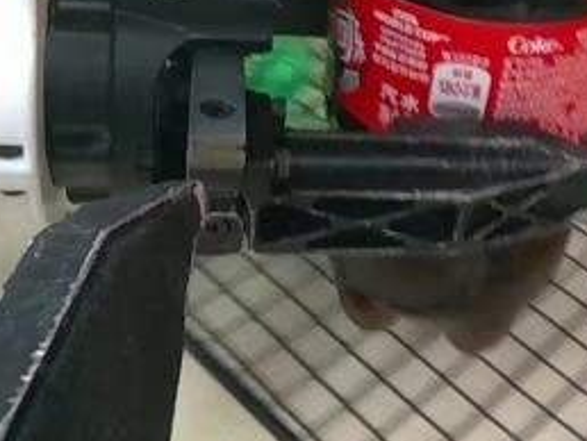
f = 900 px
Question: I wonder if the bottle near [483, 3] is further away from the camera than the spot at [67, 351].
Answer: Yes.

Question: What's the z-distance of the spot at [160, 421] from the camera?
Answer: 9.0 cm.

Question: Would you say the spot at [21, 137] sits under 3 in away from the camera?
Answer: No.

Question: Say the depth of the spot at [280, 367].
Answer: 24.4 cm.

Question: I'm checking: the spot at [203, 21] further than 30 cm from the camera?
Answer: No.

